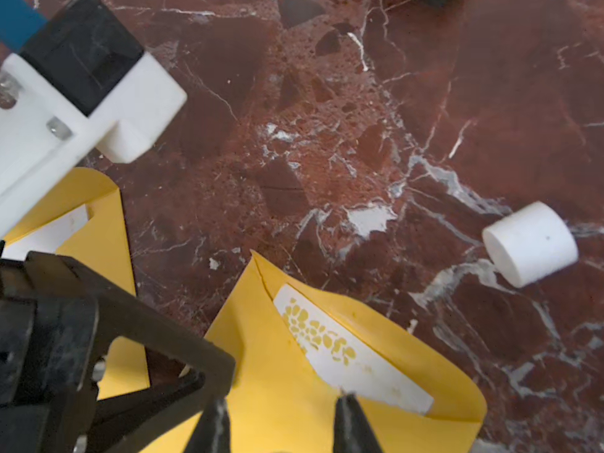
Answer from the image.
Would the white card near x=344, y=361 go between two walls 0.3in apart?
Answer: no
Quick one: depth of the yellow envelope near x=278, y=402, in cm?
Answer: 17.3cm
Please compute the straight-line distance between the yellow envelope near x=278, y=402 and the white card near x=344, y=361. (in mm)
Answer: 32mm
